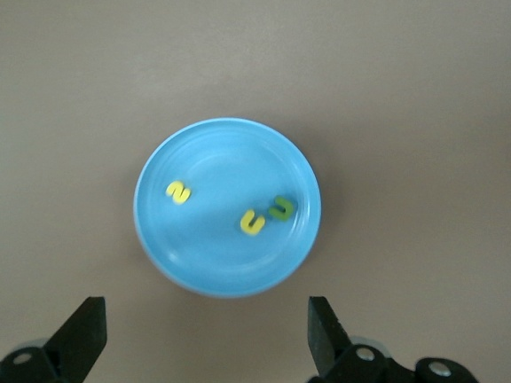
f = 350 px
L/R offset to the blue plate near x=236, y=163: right: 1.7 centimeters
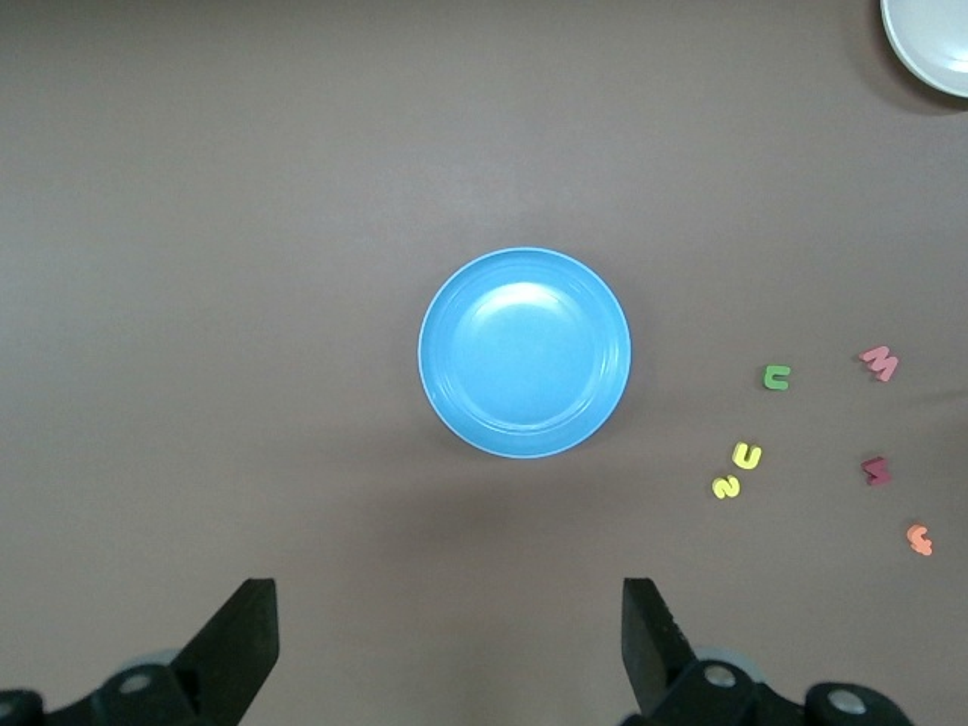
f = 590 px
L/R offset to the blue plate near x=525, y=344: right: 4.5 centimeters
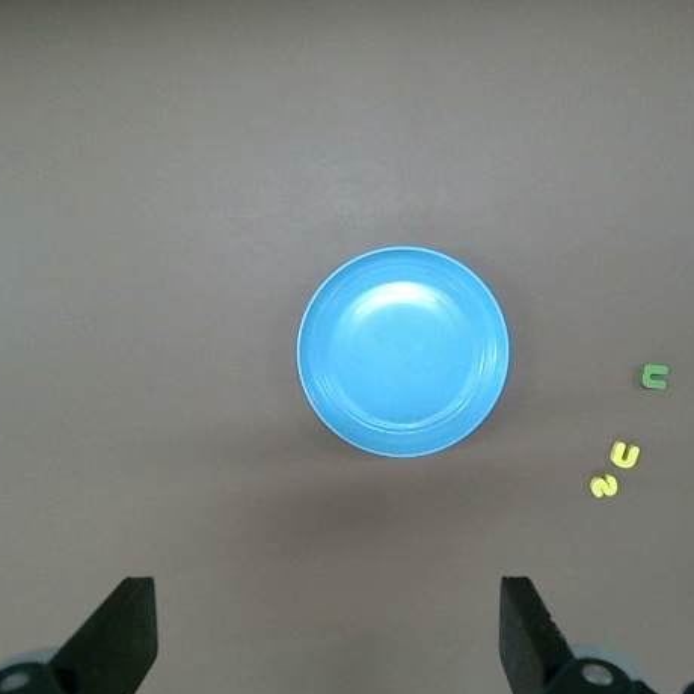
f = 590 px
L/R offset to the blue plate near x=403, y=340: right: 4.5 centimeters
